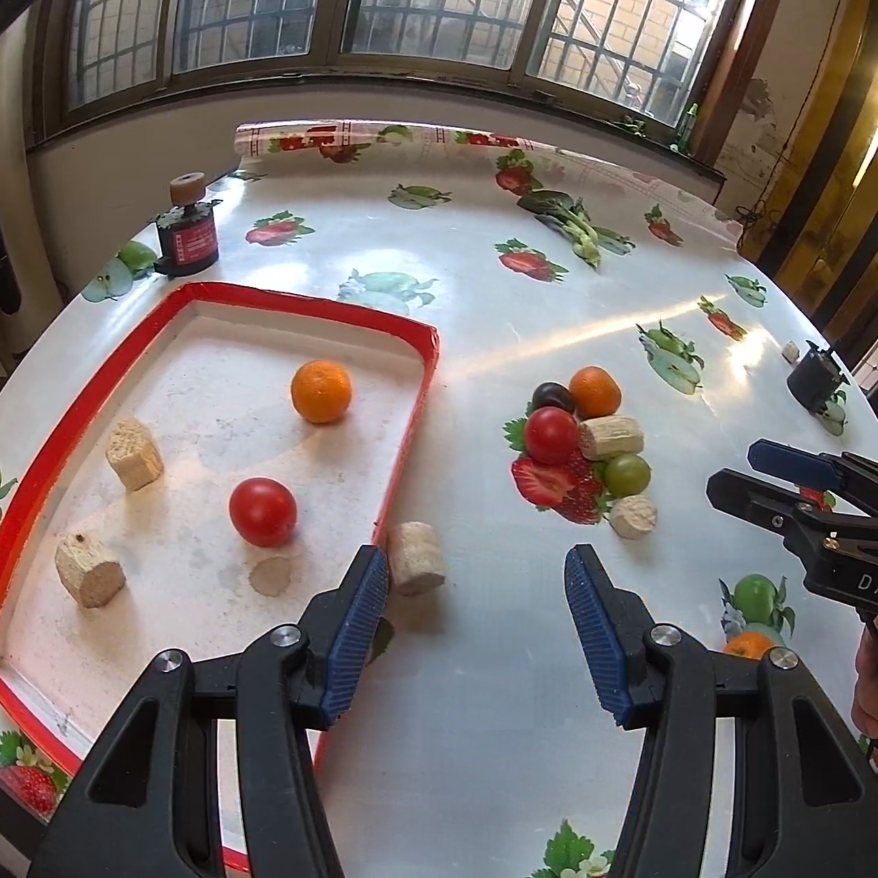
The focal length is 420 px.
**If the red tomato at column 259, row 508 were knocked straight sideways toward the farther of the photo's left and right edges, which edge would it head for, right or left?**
right

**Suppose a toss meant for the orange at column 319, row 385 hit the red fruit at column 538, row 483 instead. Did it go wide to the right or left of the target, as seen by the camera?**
right

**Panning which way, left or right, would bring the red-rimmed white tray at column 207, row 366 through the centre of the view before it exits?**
left

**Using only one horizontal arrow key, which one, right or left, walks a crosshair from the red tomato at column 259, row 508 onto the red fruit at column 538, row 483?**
right

